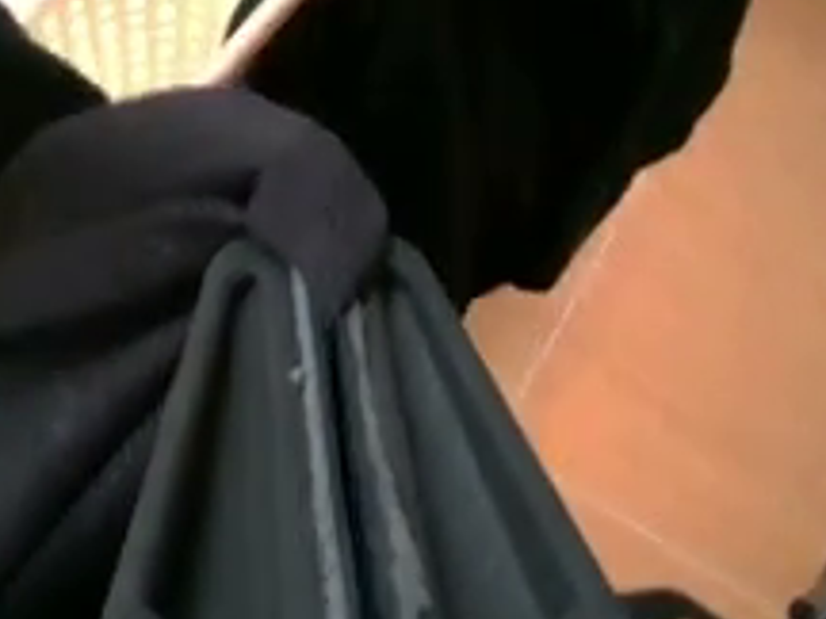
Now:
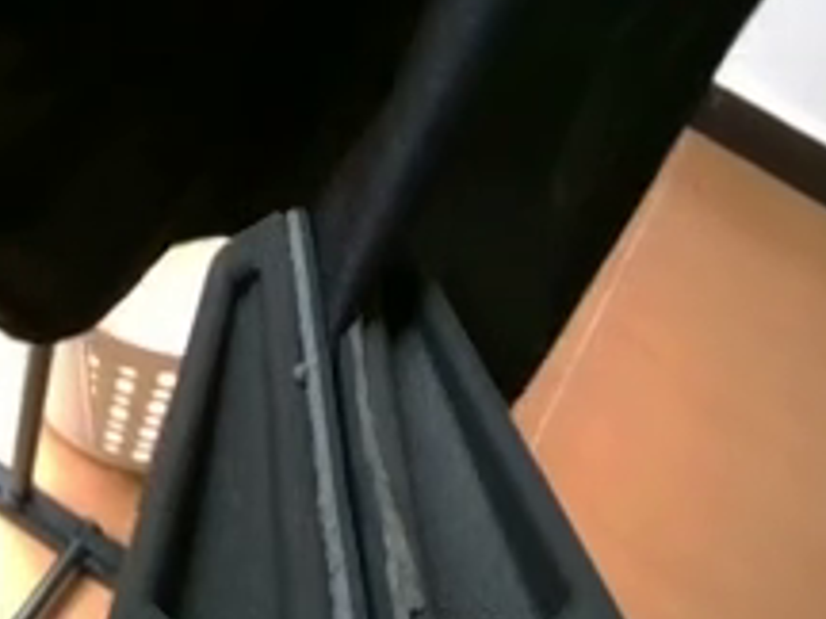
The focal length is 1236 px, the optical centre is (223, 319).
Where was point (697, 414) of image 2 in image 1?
[751, 267]
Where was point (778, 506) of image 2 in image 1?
out of view
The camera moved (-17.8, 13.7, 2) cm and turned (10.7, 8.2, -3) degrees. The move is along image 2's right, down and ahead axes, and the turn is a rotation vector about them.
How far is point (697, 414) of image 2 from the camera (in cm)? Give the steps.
Same point in image 1: (751, 267)
Lens distortion: small
Corrected for the turn = (751, 267) rotated by (-10.7, -8.2, 3) degrees = (553, 519)
Disparity in x = 553 - 697 = -144 px
Pixels from centre = 553 - 223 = 330 px
Depth = (focal length * move right - pixels from centre * move ahead) / disparity = (1236 * (-17.8) - 330 * 2) / (-144) = (-22000.8 - 660) / (-144) = -22660.8 / (-144) = 157.4 cm
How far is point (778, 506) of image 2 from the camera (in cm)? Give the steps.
Same point in image 1: out of view, so can't triangulate
Depth ~ 152.0 cm
